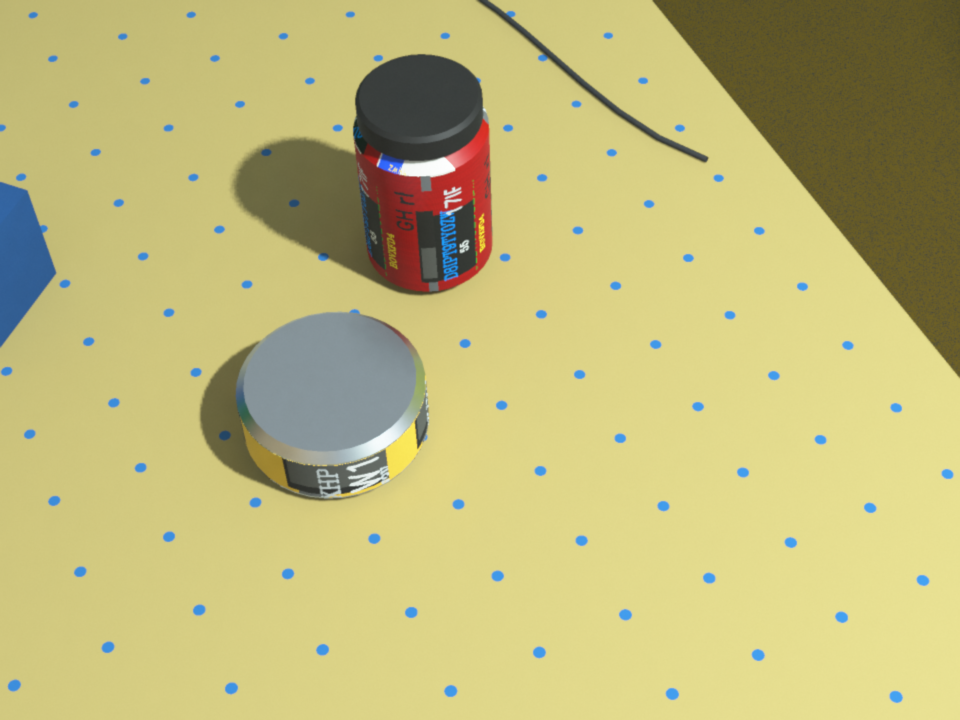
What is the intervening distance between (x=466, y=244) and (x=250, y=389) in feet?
0.421

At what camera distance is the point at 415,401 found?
0.731m

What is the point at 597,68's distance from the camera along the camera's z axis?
2.975 feet

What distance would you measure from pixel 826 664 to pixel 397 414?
0.210 m

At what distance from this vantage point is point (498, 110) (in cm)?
88.9

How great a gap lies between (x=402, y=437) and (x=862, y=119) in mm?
1365

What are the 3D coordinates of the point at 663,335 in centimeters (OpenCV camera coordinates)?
(8.8, -1.2, 79.3)

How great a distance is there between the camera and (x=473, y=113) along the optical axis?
0.738 meters

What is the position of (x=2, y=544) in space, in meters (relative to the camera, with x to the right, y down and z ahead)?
(-0.210, 0.081, 0.731)

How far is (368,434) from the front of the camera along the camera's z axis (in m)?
0.719

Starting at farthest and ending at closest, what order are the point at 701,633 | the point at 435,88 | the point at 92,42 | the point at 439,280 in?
the point at 92,42 > the point at 439,280 > the point at 435,88 > the point at 701,633

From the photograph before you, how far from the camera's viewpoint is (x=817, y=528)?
28.55 inches

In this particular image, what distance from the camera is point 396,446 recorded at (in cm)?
72.6

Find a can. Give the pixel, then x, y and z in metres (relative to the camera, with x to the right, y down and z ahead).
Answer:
(333, 404), at (-0.064, 0.020, 0.730)

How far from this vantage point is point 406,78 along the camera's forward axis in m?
0.751

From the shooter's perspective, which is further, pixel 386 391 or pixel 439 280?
pixel 439 280

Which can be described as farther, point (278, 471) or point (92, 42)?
point (92, 42)

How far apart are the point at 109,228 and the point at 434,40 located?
0.698 feet
